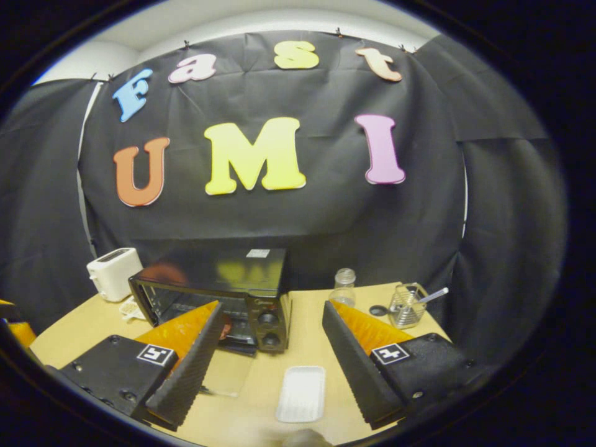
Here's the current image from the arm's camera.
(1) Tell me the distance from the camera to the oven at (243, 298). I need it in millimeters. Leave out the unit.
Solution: 289
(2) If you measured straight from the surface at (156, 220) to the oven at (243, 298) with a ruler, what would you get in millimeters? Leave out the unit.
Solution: 635
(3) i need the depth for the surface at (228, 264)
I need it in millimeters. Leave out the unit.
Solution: 406
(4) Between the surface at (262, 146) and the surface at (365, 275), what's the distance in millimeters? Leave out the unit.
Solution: 655
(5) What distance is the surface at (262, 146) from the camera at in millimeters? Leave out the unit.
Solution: 645
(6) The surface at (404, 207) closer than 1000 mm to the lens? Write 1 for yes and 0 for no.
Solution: 1
